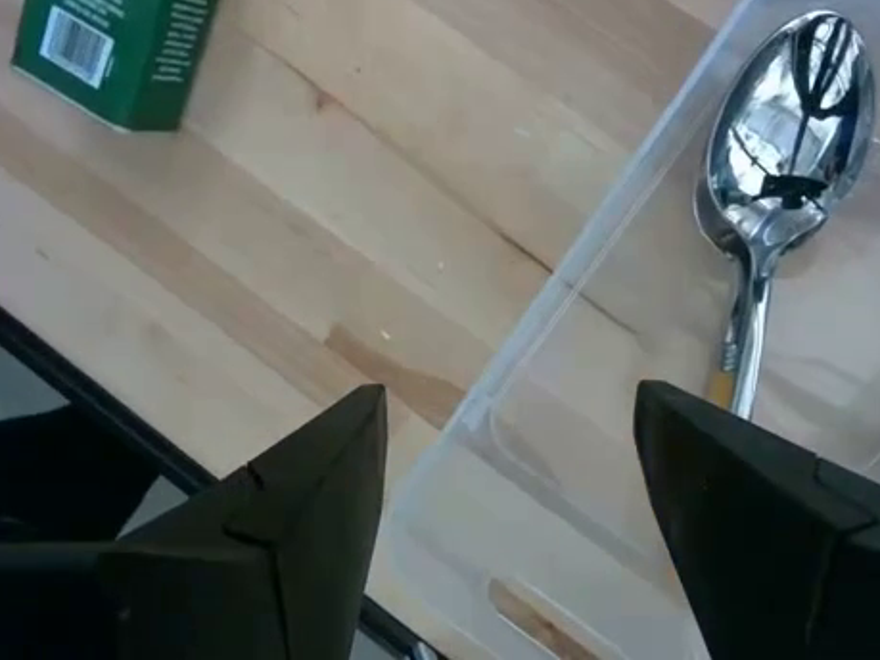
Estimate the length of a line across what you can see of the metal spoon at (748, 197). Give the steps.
True span ~ 3.6 cm
Edges: (706, 178), (818, 228)
Apparent span = sqrt((818 - 706)**2 + (228 - 178)**2) = 123 px
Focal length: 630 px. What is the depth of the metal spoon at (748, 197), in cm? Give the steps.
Distance from the camera = focal length * true span / apparent span = 630 * 3.6 / 123 = 18.4 cm
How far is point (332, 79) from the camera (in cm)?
23.5
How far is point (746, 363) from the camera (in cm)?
21.3
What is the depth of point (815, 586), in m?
0.066
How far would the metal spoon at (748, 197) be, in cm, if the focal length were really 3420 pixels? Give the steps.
Distance from the camera = focal length * true span / apparent span = 3420 * 3.6 / 123 = 100.1 cm
